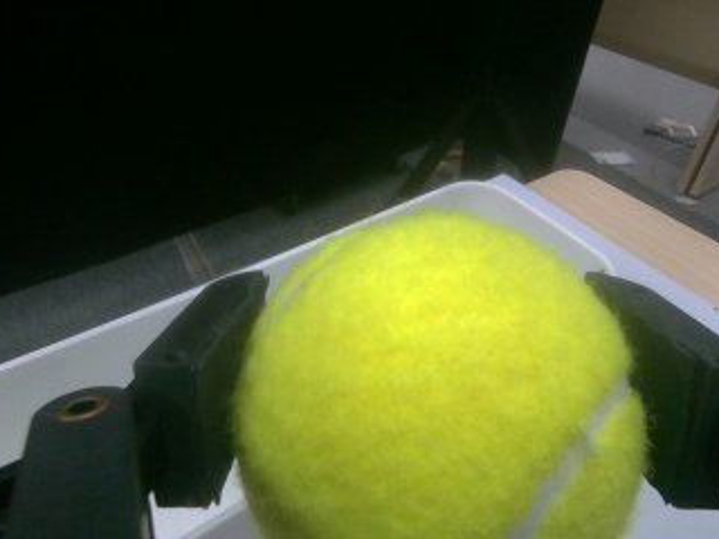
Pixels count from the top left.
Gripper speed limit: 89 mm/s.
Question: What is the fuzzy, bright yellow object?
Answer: A tennis ball

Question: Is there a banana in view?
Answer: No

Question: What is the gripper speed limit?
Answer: 89 mm/s

Question: What distance separates the ball located at 432,382 from the camera? Answer in a sentence.
Answer: Its depth is about 0.062 m.

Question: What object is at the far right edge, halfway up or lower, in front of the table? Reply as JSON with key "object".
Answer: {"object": "black gripper finger"}

